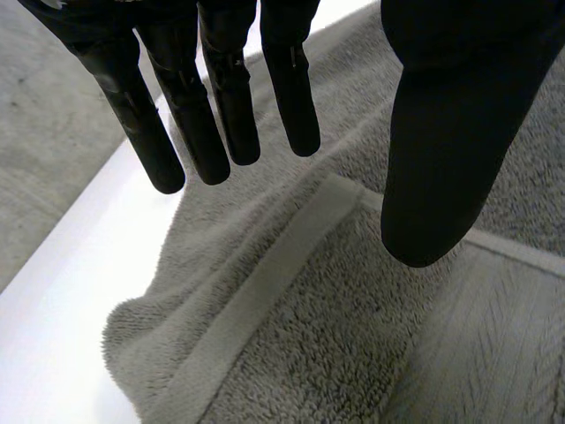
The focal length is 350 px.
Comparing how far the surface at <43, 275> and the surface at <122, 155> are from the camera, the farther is the surface at <122, 155>.
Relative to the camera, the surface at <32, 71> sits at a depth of 542 mm.
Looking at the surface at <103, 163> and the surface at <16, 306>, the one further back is the surface at <103, 163>.
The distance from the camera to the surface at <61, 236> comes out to 525 mm.
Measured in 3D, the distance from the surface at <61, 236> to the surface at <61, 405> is 289 mm.
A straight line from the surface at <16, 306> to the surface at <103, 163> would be 271 mm long.
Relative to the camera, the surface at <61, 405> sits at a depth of 313 mm.
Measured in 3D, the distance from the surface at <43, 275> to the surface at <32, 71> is 322 mm.
